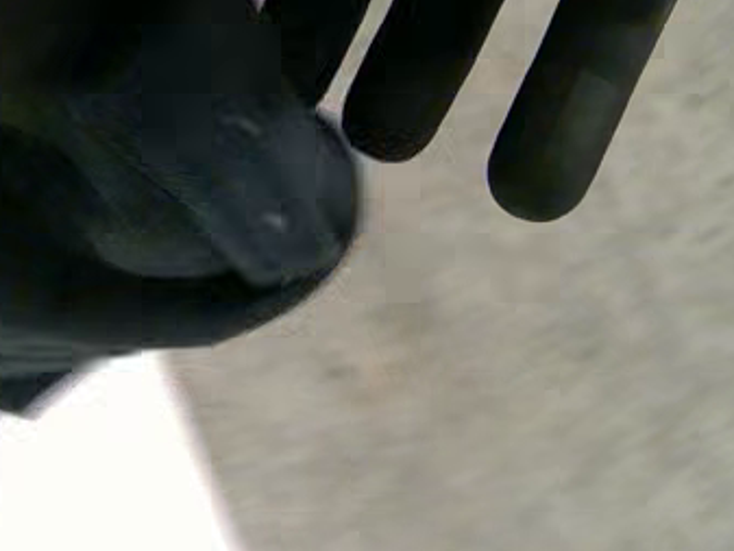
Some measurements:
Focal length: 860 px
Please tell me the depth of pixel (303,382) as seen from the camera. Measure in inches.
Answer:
22 in
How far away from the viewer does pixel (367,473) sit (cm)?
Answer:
55 cm
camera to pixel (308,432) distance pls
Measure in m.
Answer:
0.56 m
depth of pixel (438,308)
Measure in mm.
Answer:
546 mm
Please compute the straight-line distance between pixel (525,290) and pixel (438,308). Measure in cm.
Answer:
5 cm
